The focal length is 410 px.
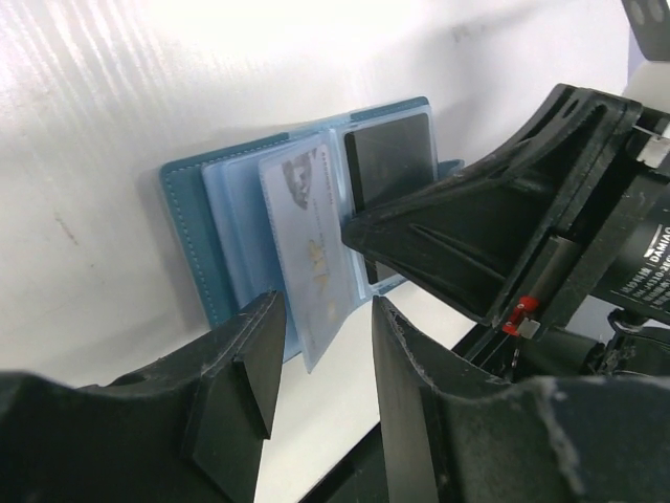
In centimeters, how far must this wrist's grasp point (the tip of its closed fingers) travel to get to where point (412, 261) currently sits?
5.9

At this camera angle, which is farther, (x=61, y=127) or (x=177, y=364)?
(x=61, y=127)

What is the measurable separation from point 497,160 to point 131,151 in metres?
0.14

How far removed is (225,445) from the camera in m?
0.08

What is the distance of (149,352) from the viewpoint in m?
0.16

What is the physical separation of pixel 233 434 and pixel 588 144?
144 millimetres

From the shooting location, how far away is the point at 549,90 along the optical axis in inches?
12.88

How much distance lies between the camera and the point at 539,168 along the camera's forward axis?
15.5 cm

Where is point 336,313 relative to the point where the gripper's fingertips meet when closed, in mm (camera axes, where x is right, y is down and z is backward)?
(3, 13, -59)

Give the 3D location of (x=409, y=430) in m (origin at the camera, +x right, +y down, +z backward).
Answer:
(0.011, 0.028, -0.064)

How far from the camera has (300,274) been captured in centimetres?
18.2

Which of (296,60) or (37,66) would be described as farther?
(296,60)

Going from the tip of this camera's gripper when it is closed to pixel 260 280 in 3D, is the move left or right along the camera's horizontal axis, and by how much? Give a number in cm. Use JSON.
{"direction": "left", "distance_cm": 2.9}

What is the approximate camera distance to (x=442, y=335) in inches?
11.82

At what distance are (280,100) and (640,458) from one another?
17.8cm

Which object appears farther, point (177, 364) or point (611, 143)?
point (611, 143)

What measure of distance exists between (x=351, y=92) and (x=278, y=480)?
0.21m

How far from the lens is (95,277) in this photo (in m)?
0.15

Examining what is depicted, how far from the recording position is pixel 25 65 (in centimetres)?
12.4

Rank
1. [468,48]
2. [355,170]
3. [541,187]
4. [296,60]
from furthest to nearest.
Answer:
[468,48] → [355,170] → [296,60] → [541,187]

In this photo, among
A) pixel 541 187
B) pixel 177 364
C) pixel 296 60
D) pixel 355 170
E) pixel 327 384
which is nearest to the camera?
pixel 177 364

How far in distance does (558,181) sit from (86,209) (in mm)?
171

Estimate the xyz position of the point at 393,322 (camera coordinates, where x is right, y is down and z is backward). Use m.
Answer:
(0.014, 0.018, -0.110)

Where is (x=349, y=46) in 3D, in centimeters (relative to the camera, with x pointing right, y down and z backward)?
(0.5, -10.1, -19.7)

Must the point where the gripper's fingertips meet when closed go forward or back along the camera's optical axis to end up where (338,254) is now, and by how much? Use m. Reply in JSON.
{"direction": "forward", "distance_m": 0.055}

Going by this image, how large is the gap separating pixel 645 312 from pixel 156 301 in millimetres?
200

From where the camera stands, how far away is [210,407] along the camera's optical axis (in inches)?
2.70
